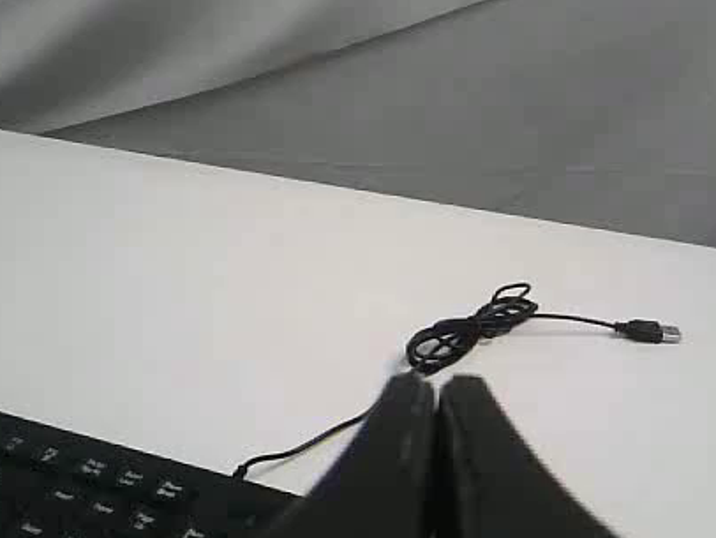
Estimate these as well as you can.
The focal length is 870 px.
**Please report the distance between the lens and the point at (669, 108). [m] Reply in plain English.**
The point at (669, 108) is at a depth of 1.066 metres.

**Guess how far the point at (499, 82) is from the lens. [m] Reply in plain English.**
The point at (499, 82) has a depth from the camera of 1.115 metres.

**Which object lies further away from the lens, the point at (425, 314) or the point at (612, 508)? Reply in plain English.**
Comparing the point at (425, 314) with the point at (612, 508), the object at greater depth is the point at (425, 314).

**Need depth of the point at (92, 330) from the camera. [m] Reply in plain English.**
Measured from the camera, the point at (92, 330) is 0.540 metres away.

